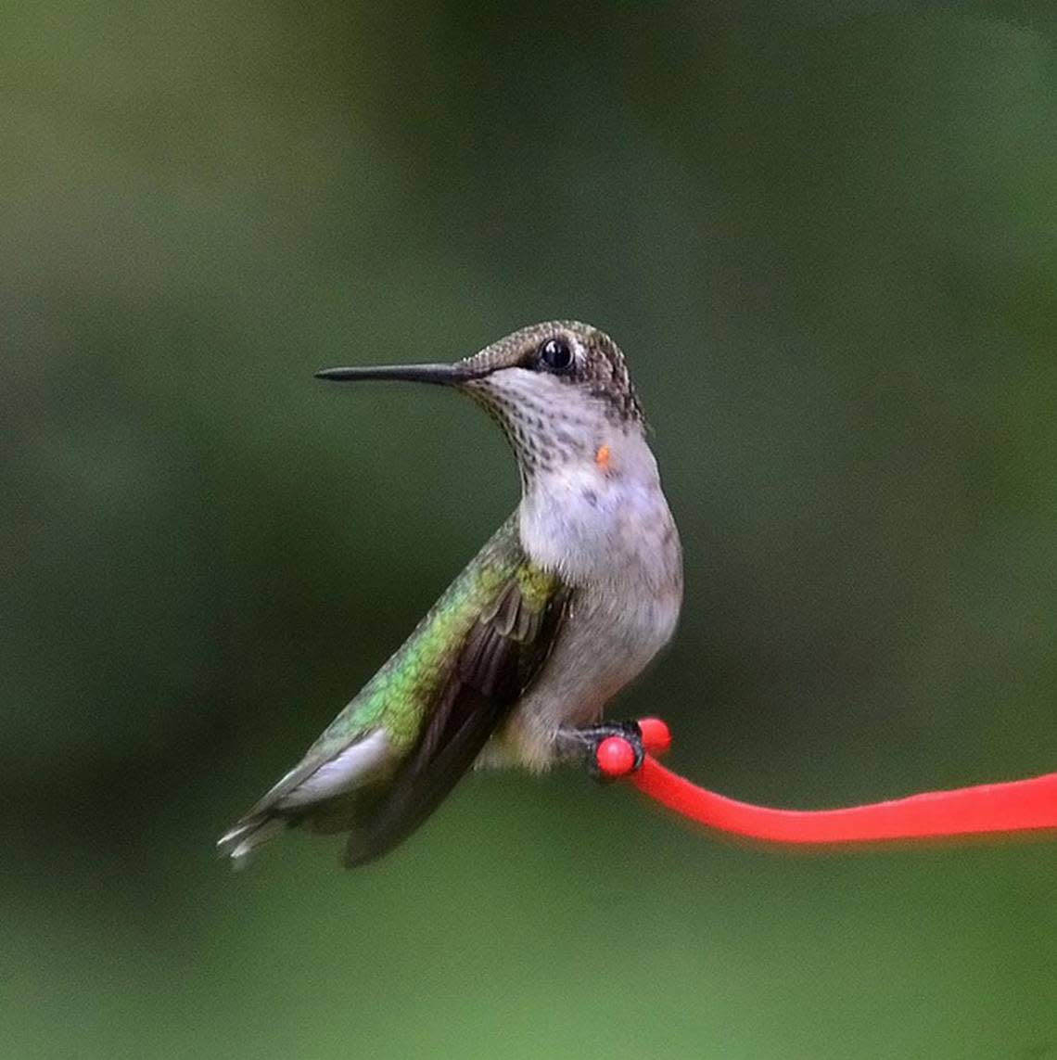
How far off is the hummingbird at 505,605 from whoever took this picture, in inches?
9.2 in.

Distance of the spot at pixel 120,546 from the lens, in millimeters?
It's roughly 340 mm from the lens.

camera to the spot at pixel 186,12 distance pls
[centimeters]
I'd estimate 33.6 cm.

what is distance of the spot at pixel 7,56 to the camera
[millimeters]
333 mm.

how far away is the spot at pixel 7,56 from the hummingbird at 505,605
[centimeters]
The distance is about 15.2 cm.

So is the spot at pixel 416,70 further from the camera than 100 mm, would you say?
yes

